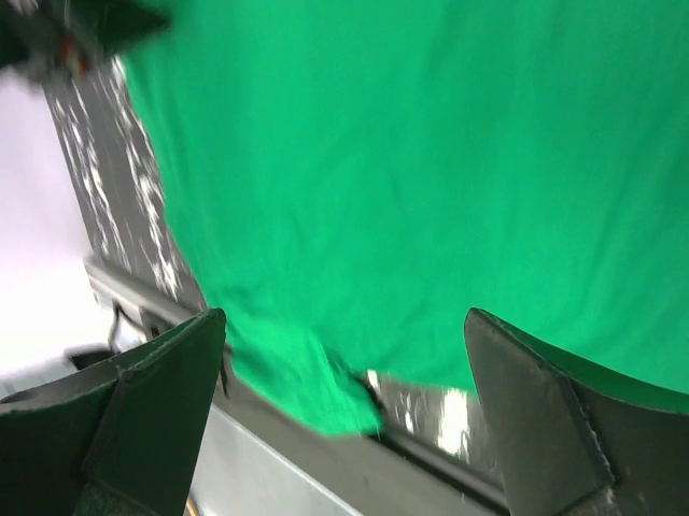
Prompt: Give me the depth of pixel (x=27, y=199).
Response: 65.5 cm

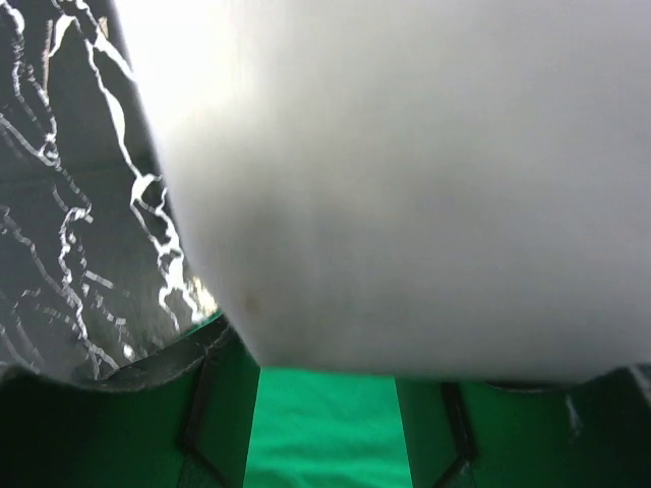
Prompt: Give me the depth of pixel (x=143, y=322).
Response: 21.5 cm

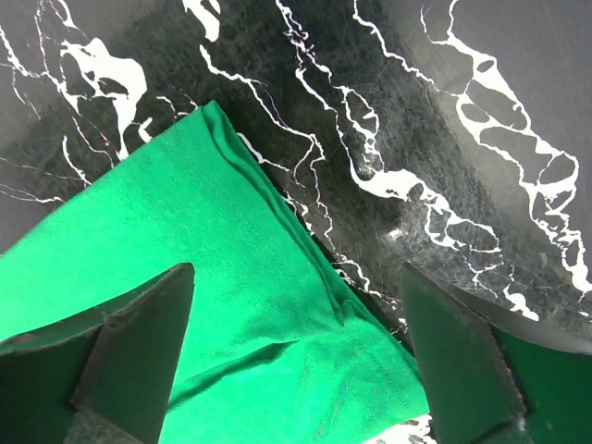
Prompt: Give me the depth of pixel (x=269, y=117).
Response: 16.9 cm

